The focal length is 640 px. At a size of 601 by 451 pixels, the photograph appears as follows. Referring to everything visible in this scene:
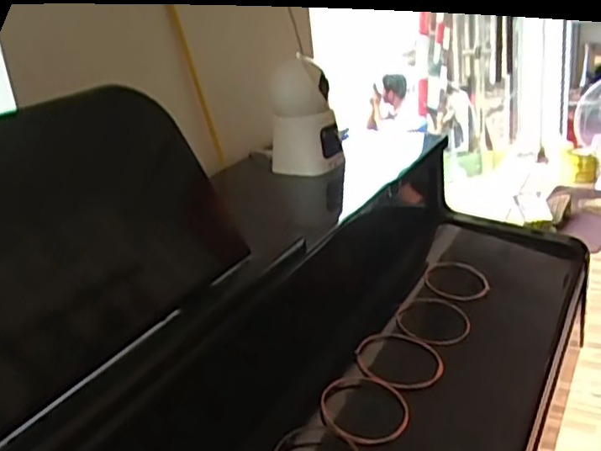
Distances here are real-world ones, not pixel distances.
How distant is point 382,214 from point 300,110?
18.4cm

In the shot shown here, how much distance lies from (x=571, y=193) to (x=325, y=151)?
1908mm

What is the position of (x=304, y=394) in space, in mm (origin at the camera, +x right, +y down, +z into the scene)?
(4, 161, 608)

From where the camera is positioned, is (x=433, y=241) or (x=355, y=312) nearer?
(x=355, y=312)

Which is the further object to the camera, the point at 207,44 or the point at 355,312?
the point at 207,44

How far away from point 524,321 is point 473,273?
0.173m

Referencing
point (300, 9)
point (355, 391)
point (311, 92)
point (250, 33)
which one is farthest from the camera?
point (300, 9)

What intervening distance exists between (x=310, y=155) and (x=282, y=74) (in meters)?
0.103

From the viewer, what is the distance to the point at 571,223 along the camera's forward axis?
240.4cm

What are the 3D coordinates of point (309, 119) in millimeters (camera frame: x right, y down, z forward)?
(10, -117, 709)

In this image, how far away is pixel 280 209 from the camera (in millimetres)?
780

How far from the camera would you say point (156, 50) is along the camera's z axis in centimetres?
74.8

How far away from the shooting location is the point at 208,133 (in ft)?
2.557

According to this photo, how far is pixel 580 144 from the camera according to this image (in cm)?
255.2

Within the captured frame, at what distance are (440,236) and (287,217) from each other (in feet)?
0.674

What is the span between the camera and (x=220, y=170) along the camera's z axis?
795mm

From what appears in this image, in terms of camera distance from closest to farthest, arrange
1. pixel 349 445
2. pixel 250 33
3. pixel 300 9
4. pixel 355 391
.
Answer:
1. pixel 349 445
2. pixel 355 391
3. pixel 250 33
4. pixel 300 9

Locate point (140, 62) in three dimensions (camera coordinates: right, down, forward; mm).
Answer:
(-192, -196, 767)

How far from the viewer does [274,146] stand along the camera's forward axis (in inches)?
29.79

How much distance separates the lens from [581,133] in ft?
8.047

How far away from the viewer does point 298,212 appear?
2.520 feet

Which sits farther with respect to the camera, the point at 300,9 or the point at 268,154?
the point at 300,9

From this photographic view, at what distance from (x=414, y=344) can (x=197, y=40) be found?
51.2 cm
